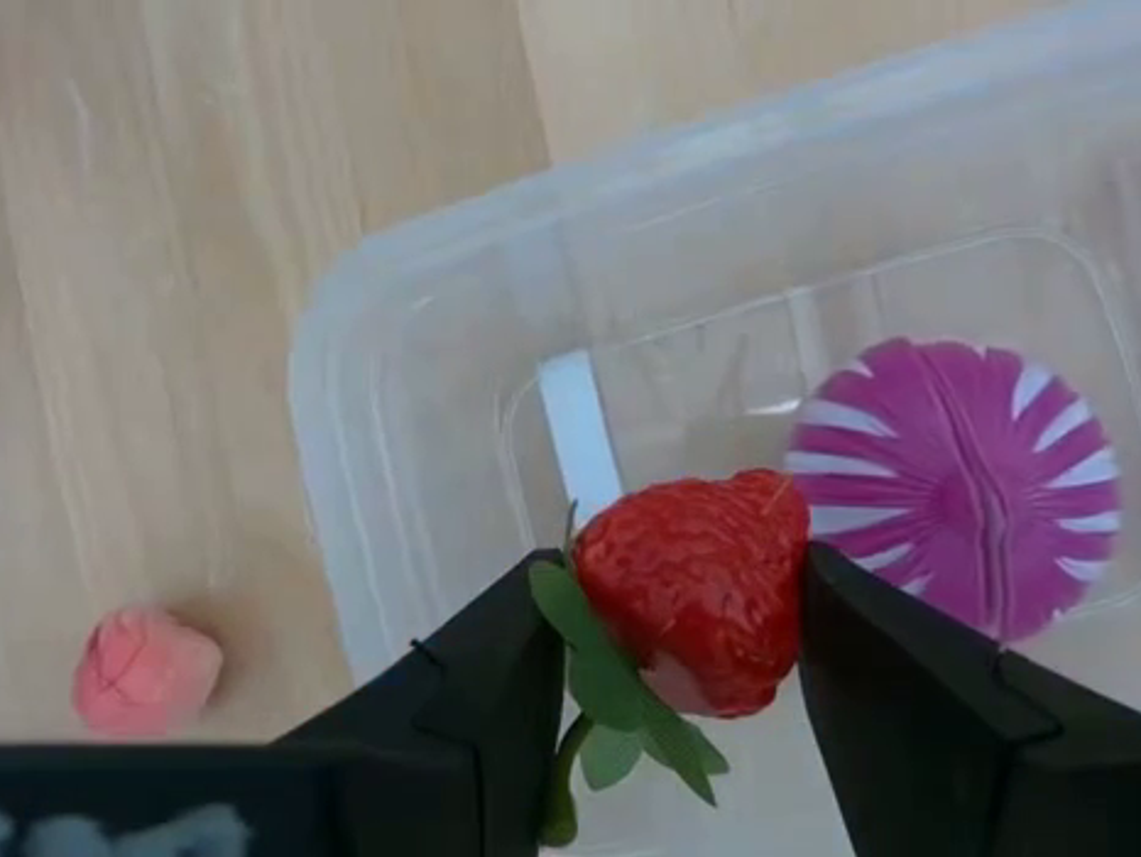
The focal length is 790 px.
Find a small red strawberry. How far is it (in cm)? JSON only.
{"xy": [691, 549], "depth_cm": 9.4}
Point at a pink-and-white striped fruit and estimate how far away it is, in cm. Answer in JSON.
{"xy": [953, 468], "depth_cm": 12.7}
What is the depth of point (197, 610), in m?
0.194
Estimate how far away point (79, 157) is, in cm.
20.1
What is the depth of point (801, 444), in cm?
14.2
